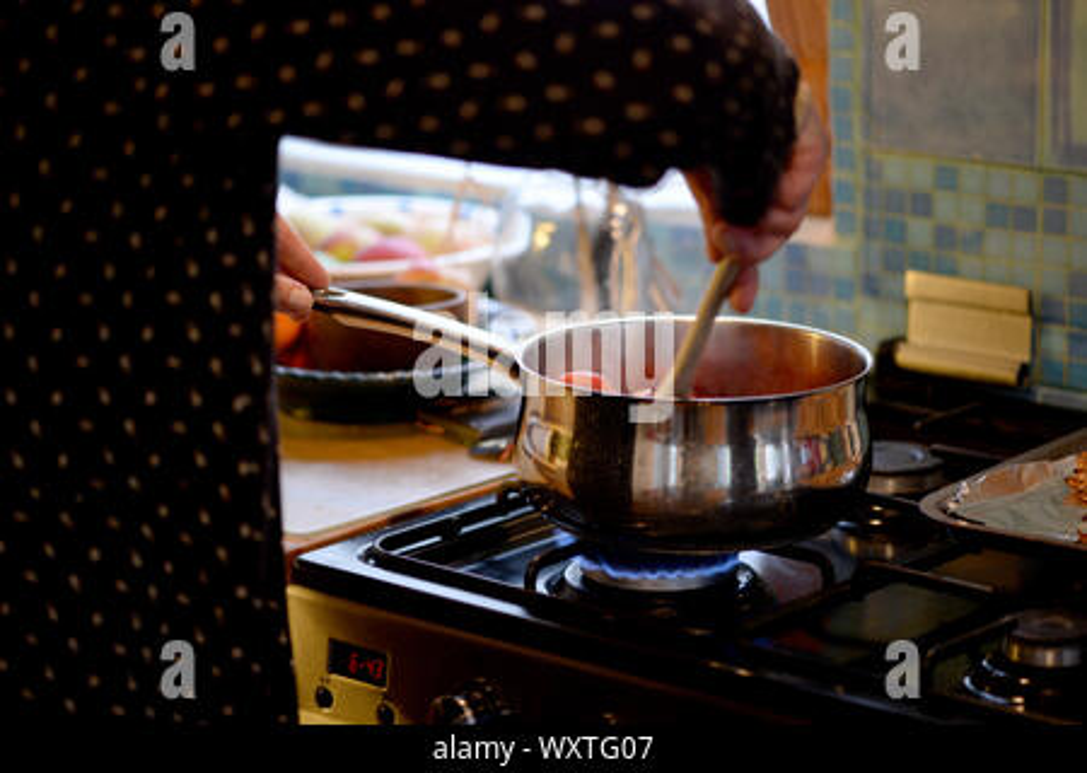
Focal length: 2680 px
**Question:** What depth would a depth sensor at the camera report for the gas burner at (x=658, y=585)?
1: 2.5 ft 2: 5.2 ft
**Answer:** 2

